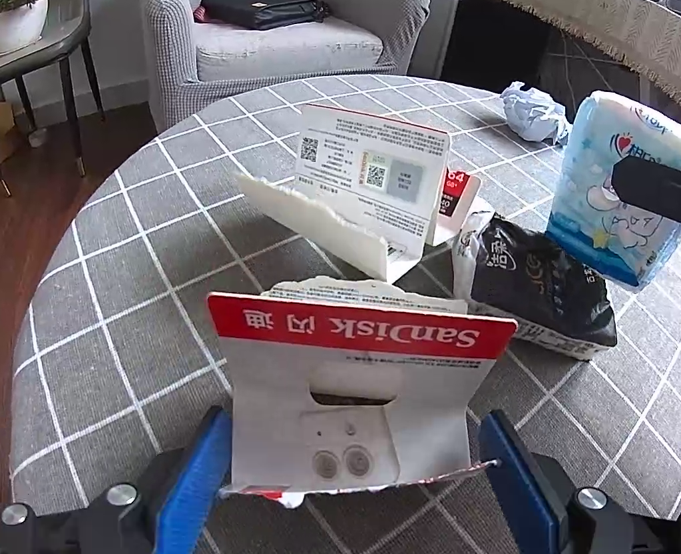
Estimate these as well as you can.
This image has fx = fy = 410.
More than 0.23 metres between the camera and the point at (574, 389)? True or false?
False.

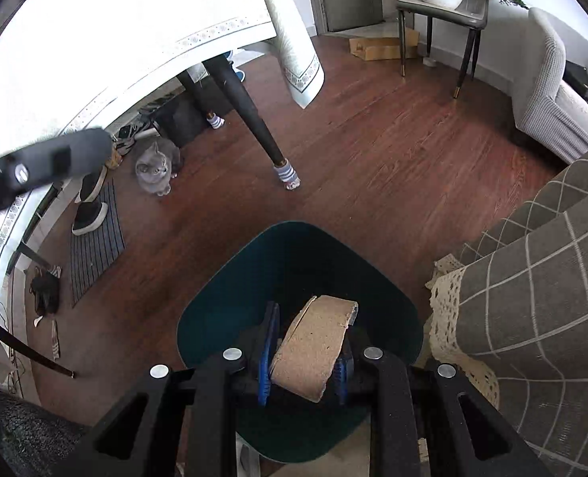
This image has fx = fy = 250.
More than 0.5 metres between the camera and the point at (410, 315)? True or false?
False.

